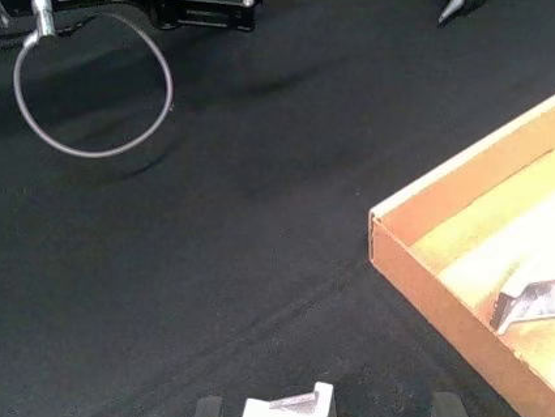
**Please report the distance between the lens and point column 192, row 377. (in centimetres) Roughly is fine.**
23 cm.

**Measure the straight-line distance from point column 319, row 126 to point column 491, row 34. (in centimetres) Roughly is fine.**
15 cm.

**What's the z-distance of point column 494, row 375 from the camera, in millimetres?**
207 mm.

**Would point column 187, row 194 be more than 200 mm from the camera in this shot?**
Yes.

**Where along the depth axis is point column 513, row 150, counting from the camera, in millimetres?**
270 mm.

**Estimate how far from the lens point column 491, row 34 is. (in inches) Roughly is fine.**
15 in.

